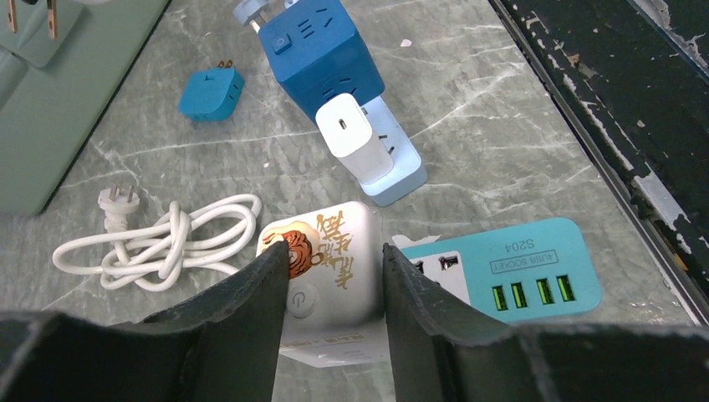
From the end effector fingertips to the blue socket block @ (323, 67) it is 12.9 centimeters.
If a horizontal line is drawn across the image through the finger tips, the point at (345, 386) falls below it.
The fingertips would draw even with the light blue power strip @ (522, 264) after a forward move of 1.4 centimeters.
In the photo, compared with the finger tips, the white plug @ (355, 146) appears higher.
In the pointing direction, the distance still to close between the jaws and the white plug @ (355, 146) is 7.6 centimeters.
